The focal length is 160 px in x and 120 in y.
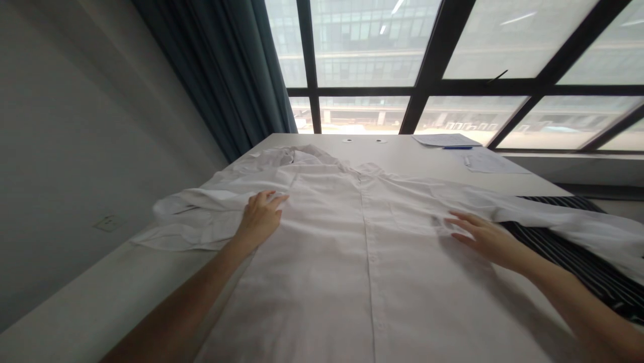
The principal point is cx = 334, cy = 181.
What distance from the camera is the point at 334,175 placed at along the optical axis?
1.731 ft

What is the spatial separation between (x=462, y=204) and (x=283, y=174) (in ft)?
1.78

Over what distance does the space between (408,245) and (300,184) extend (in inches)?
13.27

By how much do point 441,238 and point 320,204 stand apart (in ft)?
0.99

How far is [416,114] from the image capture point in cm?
125.3

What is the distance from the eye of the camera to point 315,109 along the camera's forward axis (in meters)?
1.27

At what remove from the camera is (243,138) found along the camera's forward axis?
127.6 cm

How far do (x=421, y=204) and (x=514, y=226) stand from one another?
0.651 feet

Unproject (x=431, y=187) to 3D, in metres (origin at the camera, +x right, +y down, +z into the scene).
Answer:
(0.315, 0.028, 0.513)

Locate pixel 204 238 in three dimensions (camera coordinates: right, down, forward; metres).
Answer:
(-0.280, 0.163, 0.337)

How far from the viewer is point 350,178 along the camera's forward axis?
0.53 m

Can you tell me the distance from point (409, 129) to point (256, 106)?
1.24 meters

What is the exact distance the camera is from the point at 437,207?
1.458 feet

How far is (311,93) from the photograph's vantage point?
3.890 ft

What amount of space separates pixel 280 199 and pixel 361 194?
0.25 meters

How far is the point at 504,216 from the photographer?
385 mm

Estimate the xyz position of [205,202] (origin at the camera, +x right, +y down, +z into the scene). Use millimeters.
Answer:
(-319, 69, 387)

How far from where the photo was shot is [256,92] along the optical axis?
107.6 cm
